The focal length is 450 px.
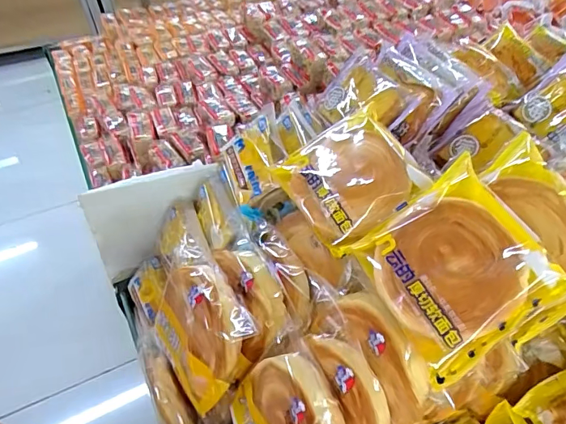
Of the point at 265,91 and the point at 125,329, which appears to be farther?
the point at 125,329

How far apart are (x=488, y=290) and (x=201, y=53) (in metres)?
0.663

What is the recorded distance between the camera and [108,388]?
153.4 cm

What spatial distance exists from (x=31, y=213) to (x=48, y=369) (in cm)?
60.2

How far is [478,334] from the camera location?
0.358 m

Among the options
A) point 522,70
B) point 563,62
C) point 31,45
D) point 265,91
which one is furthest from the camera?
point 31,45

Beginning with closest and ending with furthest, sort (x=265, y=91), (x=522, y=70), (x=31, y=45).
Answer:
(x=522, y=70) → (x=265, y=91) → (x=31, y=45)

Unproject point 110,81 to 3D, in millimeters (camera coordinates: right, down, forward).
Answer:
(-343, -262, 935)

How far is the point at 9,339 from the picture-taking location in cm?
180.9

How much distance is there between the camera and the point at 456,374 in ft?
1.185

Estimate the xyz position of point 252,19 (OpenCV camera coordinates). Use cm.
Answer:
(-5.5, -35.2, 83.2)

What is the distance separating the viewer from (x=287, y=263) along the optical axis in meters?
0.504

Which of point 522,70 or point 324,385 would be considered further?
point 522,70

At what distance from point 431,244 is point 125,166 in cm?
54.1

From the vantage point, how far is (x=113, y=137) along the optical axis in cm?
80.1

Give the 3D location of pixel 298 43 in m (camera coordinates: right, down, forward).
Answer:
(0.025, -0.266, 0.713)

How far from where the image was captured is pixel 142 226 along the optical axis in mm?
623

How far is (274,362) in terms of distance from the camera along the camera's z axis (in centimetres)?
45.1

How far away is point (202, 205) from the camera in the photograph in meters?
0.622

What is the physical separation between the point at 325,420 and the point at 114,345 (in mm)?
1566

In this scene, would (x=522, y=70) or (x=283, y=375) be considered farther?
(x=522, y=70)

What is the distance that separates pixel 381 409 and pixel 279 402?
0.096 meters

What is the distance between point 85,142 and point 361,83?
0.526 m
